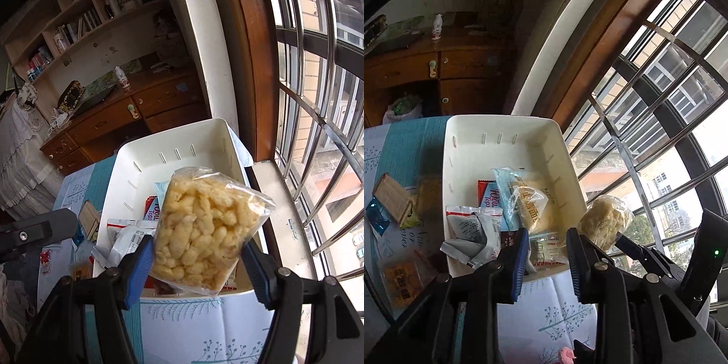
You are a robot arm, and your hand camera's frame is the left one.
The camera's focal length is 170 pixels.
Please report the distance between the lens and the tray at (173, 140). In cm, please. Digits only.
37.4
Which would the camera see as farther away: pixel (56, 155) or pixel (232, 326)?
pixel (56, 155)
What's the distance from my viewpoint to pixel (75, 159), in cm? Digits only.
105.5
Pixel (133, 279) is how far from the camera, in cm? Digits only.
7.3
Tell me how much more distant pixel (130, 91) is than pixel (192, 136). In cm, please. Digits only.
37.4
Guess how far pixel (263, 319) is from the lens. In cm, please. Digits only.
17.1
